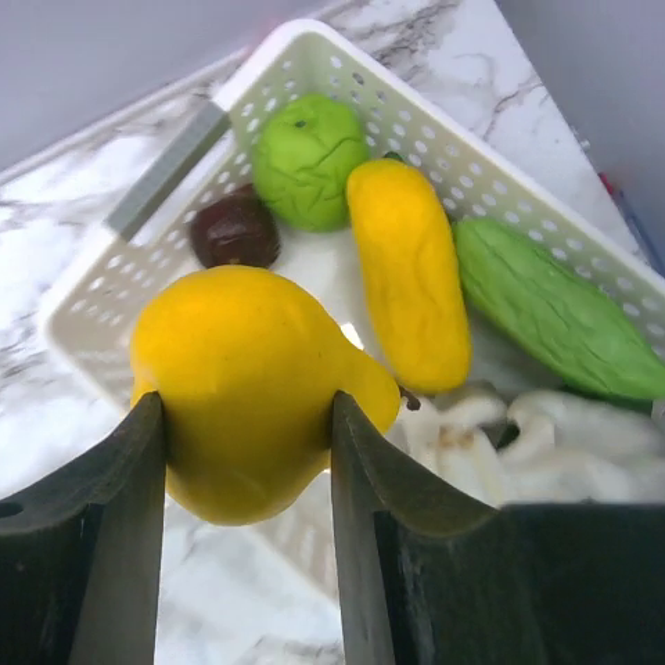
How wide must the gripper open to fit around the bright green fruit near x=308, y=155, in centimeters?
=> The bright green fruit near x=308, y=155: about 5.5 cm.
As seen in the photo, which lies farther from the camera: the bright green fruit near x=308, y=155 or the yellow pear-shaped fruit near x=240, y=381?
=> The bright green fruit is the more distant one.
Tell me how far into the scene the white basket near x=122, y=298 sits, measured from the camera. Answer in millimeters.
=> Its depth is about 307 mm.
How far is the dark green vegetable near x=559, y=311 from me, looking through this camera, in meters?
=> Close to 0.259 m.
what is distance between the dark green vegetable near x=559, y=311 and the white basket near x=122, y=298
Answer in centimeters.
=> Around 22.8 cm, point to point.
